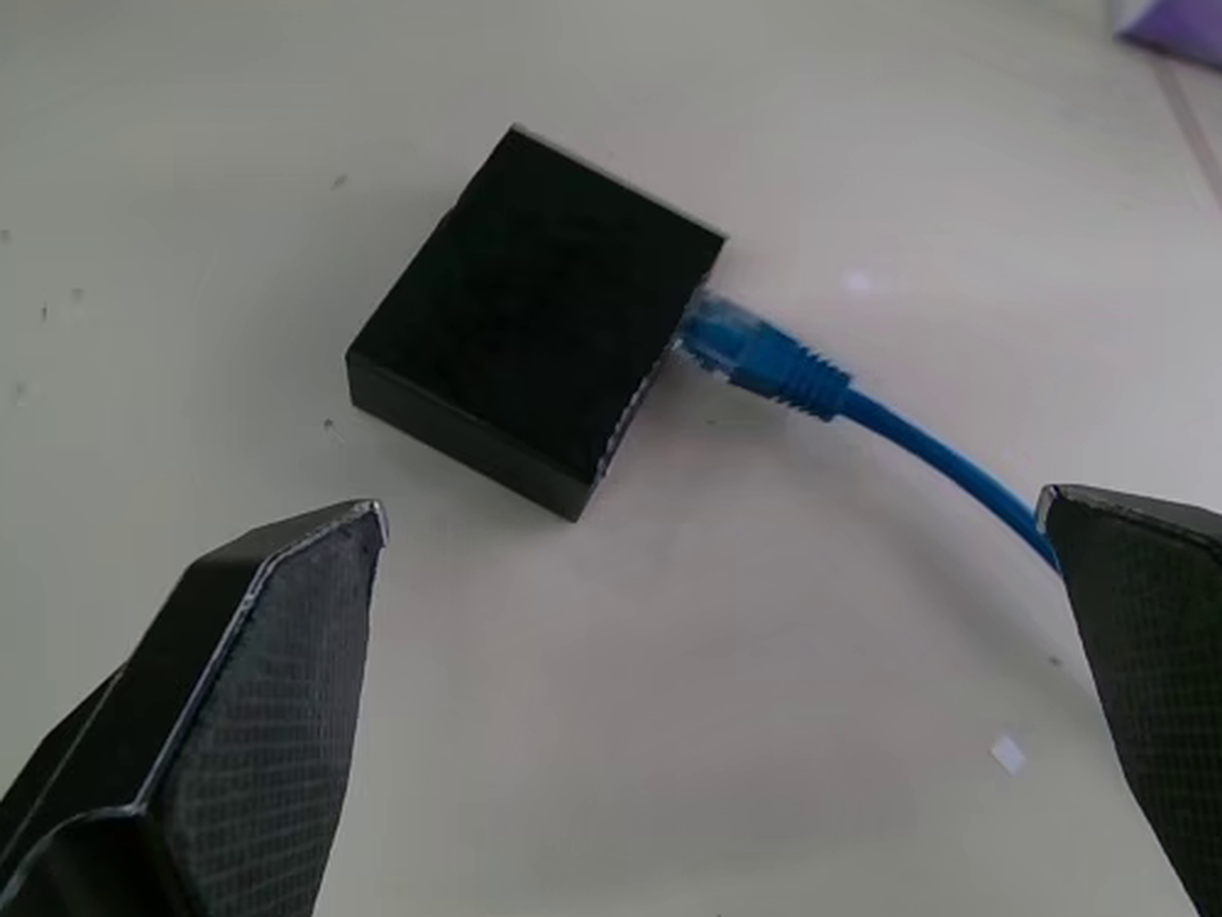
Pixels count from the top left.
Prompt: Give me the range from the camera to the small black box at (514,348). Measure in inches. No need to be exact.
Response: 6

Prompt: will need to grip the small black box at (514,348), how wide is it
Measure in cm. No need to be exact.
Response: 4

